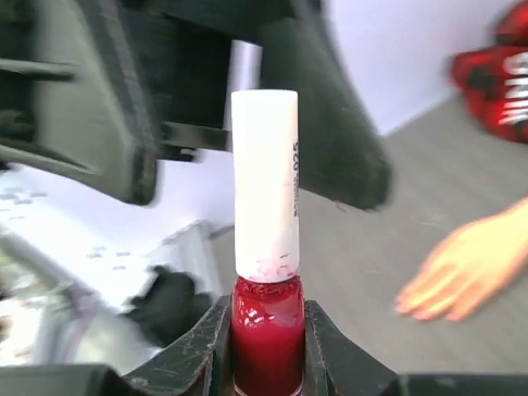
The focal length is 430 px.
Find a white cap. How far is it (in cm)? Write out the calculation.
Pixel: (264, 114)
Opposite edges: (264, 90), (267, 281)
Apparent size = sqrt((267 - 264)**2 + (281 - 90)**2) = 191 px
True size ~ 4.2 cm
Depth = focal length * true size / apparent size = 430 * 4.2 / 191 = 9.5 cm
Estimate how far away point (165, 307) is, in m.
0.503
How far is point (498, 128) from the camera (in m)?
0.617
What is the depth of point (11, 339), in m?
0.755
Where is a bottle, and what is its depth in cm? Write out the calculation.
Pixel: (267, 332)
Opposite edges: (236, 255), (298, 255)
Apparent size = 298 - 236 = 62 px
True size ~ 1.5 cm
Depth = focal length * true size / apparent size = 430 * 1.5 / 62 = 10.4 cm
